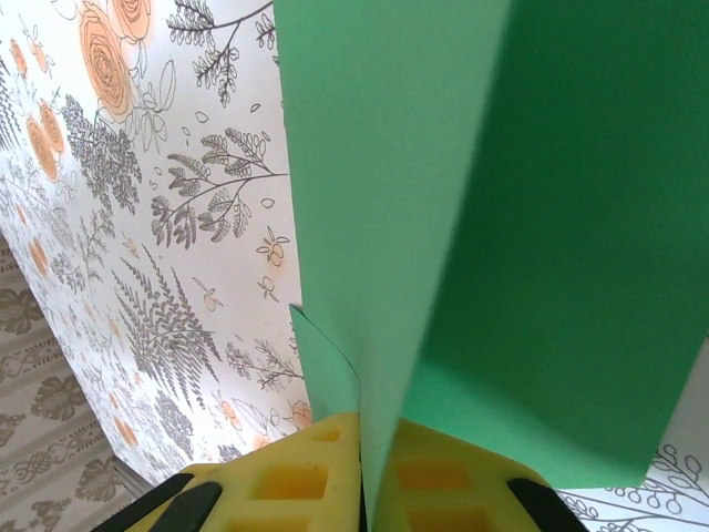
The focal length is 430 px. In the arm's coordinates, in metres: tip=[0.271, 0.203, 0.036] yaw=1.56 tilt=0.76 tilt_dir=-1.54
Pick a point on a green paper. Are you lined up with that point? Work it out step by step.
Green paper: at (330, 379)
Spot straight below the gripper: (418, 383)
Offset right in the picture ≈ -0.034 m
Offset up in the picture ≈ -0.020 m
Picture right, in the arm's axes = (cos(yaw), sin(yaw)) = (cos(1.56), sin(1.56)) = (0.011, 1.000)
Picture up, in the arm's axes = (-sin(yaw), cos(yaw)) = (-1.000, 0.011)
Move = offset right × picture right + offset up × picture up = -0.034 × (0.011, 1.000) + (-0.020) × (-1.000, 0.011) = (0.020, -0.034) m
Target = tip + move = (0.271, 0.203) + (0.020, -0.034) = (0.291, 0.169) m
Distance to move = √(0.020² + (-0.034)²) = 0.039 m
Lined up (within 0.02 m)? 0.039 ≥ 0.02, so no
